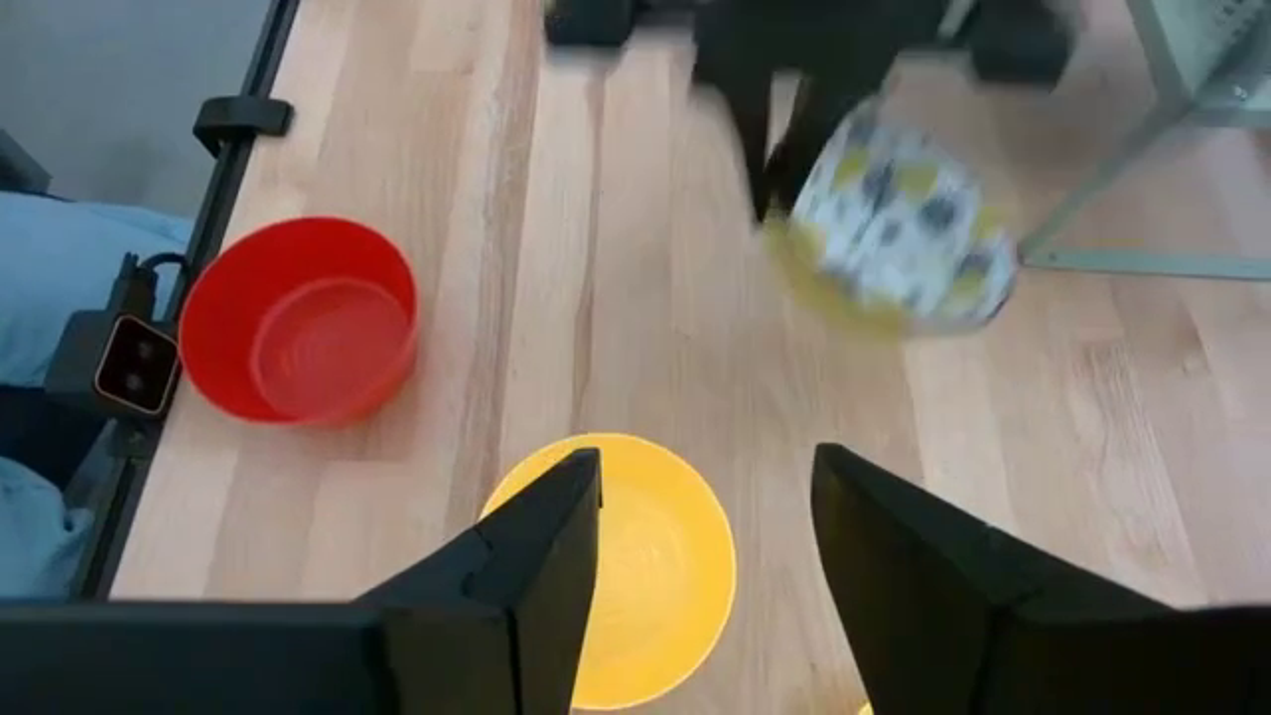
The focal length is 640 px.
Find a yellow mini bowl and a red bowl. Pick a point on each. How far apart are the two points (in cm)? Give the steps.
Yellow mini bowl: at (668, 557), depth ≈ 32.8 cm
Red bowl: at (298, 340), depth ≈ 37.1 cm
Offset in the image plane ≈ 24.0 cm
Depth offset = 37.1 − 32.8 = 4.3 cm
Straight-line distance = √(offset in the image plane² + depth offset²) = √(24.0² + 4.3²) = 24.4 cm
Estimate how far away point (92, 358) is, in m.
0.310
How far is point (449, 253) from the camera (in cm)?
39.8
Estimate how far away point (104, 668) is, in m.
0.035
